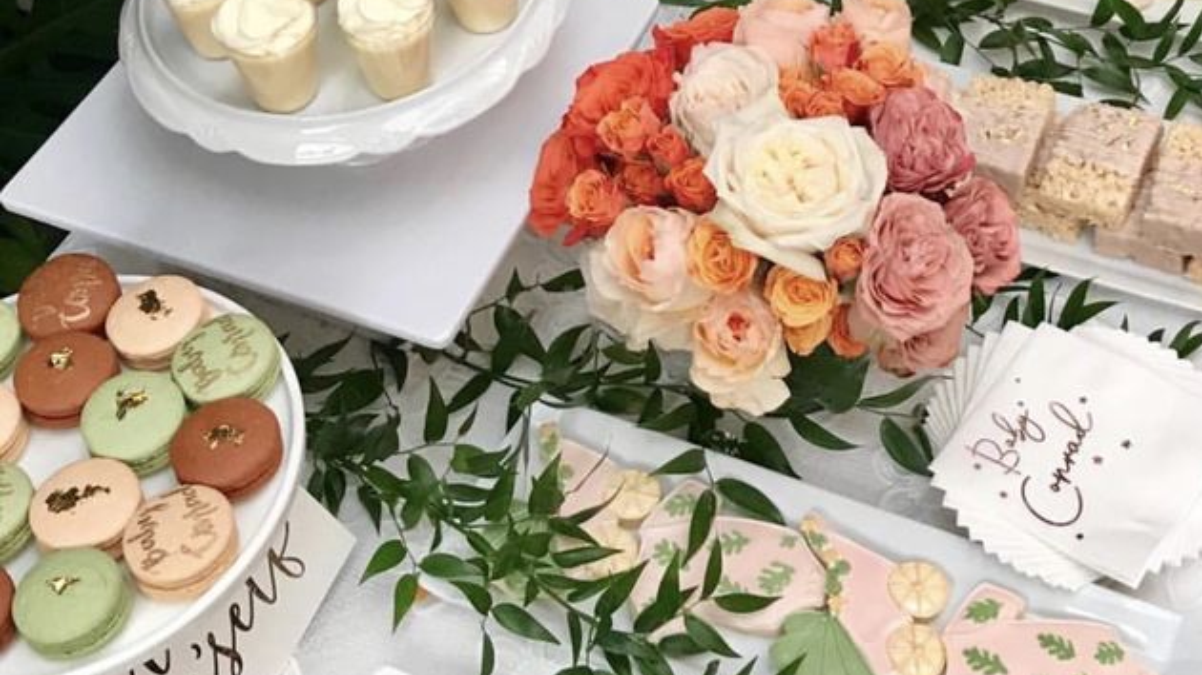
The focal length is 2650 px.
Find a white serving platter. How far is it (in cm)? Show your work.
Pixel: (342, 82)
Edges: (144, 109), (558, 29)
Apparent size = √((558 - 144)² + (109 - 29)²) = 422 px
True size ≈ 23.9 cm
Depth = focal length · true size / apparent size = 2650 · 23.9 / 422 = 150.1 cm
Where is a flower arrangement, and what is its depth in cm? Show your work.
Pixel: (775, 195)
Edges: (542, 157), (1015, 237)
Apparent size = √((1015 - 542)² + (237 - 157)²) = 480 px
True size ≈ 25.8 cm
Depth = focal length · true size / apparent size = 2650 · 25.8 / 480 = 142.4 cm
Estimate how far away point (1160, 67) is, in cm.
170.5
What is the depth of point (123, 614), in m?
1.326
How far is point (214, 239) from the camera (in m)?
1.519
